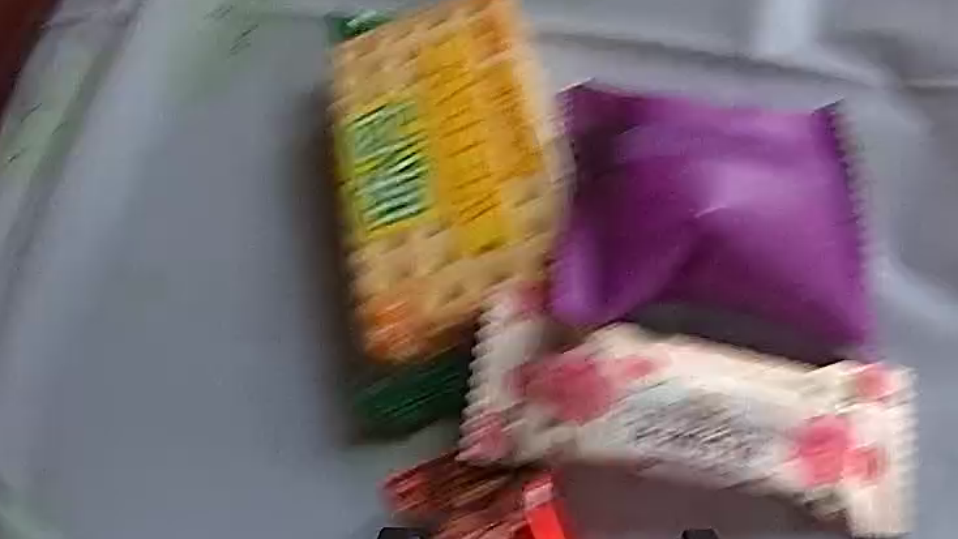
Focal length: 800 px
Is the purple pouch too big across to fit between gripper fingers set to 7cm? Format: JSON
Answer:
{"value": false}
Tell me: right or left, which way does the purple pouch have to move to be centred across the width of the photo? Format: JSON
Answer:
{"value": "left"}
